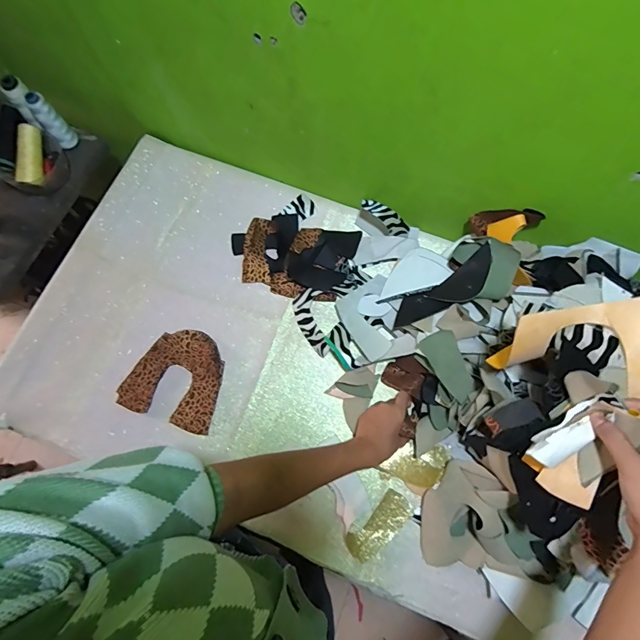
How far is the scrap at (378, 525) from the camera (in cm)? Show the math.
Opposite edges: (405, 498), (351, 555)
True size ≈ 12.1 cm
Size in pixels = √((405 - 351)² + (555 - 498)²) = 79 px
Focal length ≈ 390 px
Depth = focal length × true size / size in pixels = 390 × 12.1 / 79 = 59.7 cm
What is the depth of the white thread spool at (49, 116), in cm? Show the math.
Opposite edges: (25, 94), (75, 147)
True size ≈ 14.3 cm
Size in pixels = √((75 - 25)² + (147 - 94)²) = 73 px
Depth = focal length × true size / size in pixels = 390 × 14.3 / 73 = 76.4 cm
